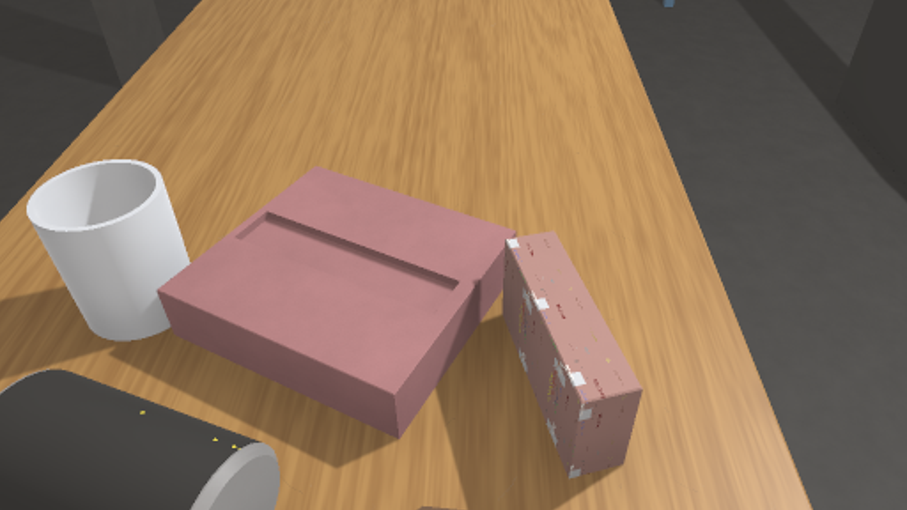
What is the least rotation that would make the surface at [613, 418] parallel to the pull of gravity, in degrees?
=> 0
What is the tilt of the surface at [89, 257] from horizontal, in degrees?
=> 89
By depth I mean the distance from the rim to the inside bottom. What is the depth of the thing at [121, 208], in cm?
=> 8.5
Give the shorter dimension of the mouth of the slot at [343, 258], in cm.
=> 3.1
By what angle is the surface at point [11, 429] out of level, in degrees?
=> 19
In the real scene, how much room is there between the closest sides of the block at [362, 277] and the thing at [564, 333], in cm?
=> 0.9
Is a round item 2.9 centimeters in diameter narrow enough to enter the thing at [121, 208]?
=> Yes
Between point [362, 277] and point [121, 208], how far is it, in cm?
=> 16.1
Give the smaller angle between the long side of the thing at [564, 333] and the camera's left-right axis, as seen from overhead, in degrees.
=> 77
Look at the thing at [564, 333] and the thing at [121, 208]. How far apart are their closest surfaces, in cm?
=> 19.8
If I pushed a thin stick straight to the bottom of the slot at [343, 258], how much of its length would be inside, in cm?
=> 0.6
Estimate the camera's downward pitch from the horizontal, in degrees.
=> 41
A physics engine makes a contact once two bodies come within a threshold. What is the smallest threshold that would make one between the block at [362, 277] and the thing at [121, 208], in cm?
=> 0.5
